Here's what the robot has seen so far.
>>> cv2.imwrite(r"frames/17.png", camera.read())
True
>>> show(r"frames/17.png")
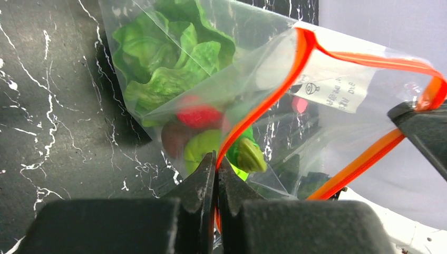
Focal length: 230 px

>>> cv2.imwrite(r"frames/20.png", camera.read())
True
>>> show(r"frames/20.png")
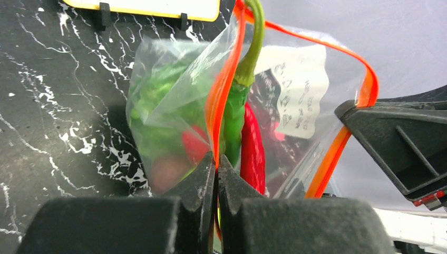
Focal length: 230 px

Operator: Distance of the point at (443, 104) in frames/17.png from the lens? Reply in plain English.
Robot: 0.143 metres, roughly.
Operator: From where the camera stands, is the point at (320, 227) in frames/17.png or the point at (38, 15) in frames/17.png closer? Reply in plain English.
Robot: The point at (320, 227) in frames/17.png is closer.
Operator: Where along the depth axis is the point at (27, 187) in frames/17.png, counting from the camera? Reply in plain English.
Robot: Approximately 0.230 metres.
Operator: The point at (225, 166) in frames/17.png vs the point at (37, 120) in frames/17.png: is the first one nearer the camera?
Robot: Yep
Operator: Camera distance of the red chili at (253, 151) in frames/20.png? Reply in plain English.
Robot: 0.165 metres or so.
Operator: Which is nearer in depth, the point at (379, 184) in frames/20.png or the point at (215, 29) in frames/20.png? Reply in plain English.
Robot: Pretty sure it's the point at (215, 29) in frames/20.png.
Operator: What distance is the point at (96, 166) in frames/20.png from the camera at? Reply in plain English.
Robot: I'd estimate 0.312 metres.
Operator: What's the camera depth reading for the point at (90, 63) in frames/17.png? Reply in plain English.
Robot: Roughly 0.252 metres from the viewpoint.
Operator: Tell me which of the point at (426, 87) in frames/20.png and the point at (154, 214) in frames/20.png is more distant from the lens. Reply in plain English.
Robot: My answer is the point at (426, 87) in frames/20.png.
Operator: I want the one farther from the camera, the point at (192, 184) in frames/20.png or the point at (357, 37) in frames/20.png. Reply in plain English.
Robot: That would be the point at (357, 37) in frames/20.png.
